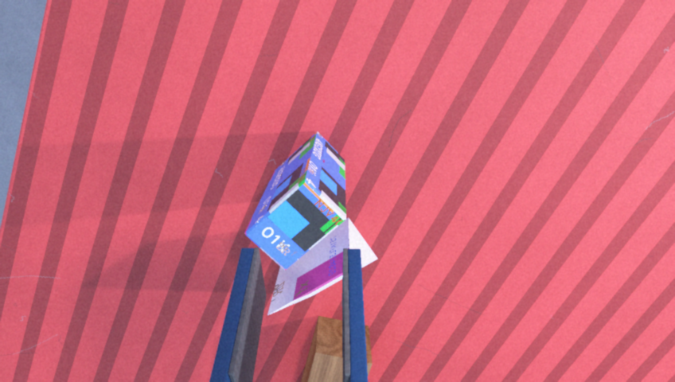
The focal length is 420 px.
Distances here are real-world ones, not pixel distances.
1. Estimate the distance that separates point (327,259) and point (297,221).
about 5.9 centimetres
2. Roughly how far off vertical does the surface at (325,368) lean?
about 90°
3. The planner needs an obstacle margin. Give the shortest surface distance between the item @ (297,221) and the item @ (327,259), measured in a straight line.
about 2.4 centimetres
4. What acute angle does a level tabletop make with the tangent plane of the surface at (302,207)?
about 0°
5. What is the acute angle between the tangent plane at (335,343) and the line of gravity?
about 0°
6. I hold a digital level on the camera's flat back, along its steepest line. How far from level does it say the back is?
about 20°
